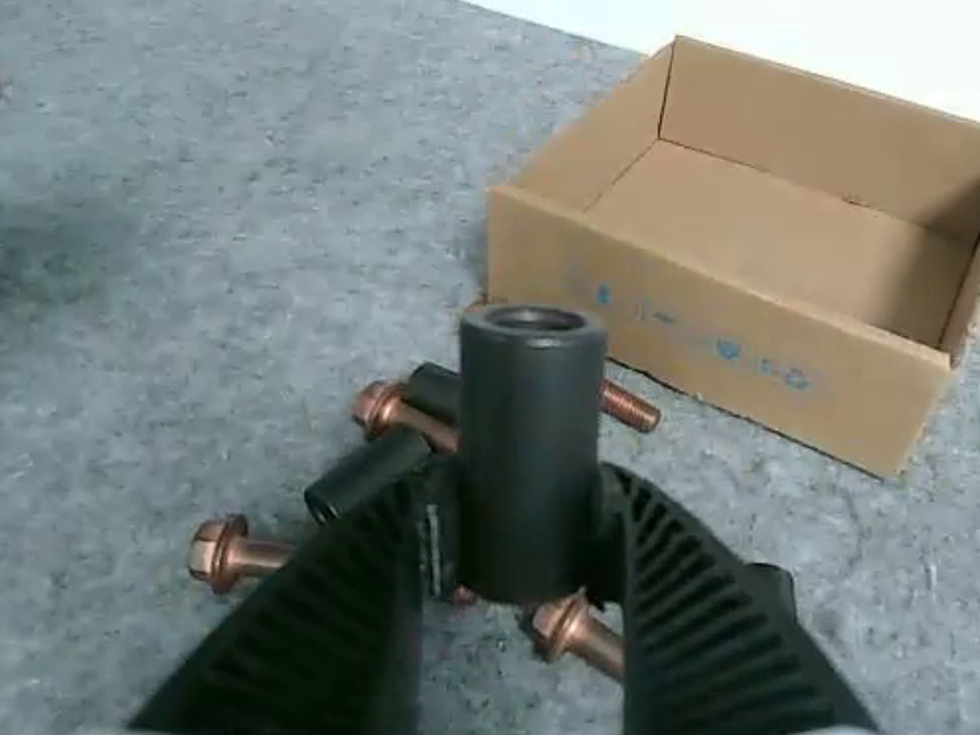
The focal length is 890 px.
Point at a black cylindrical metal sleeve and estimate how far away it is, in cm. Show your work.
Position in the image: (534, 360)
Edge pixels: (528, 603), (534, 307)
Apparent span = √((534 - 528)² + (603 - 307)²) = 296 px
True span ≈ 3.9 cm
Distance from the camera = focal length · true span / apparent span = 890 · 3.9 / 296 = 11.7 cm
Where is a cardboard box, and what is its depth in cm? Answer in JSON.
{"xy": [779, 234], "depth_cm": 36.5}
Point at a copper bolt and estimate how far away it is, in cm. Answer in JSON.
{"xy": [560, 627], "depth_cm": 22.0}
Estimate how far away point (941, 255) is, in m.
0.361
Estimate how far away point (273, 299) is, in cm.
31.7
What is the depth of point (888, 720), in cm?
22.0
